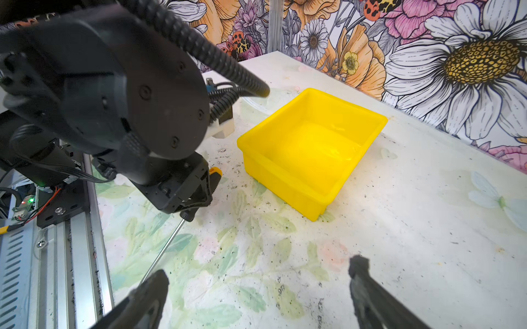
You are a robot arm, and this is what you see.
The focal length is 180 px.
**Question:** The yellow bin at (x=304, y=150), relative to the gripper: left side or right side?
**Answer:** Right

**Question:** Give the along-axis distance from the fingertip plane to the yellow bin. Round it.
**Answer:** About 0.32 meters

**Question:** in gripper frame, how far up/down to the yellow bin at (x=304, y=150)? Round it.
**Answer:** 0.05 meters down

